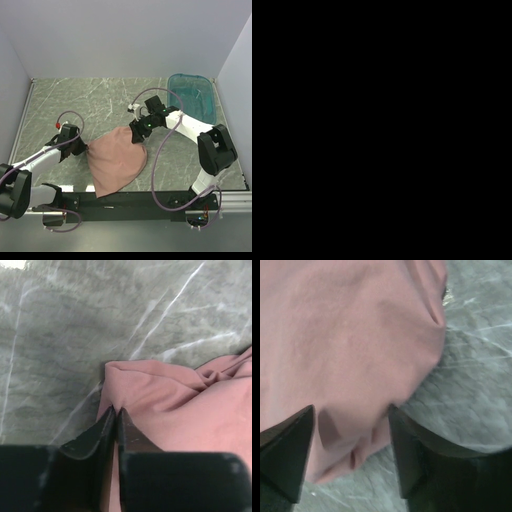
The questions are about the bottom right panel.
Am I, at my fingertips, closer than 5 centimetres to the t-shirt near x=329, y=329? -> No.
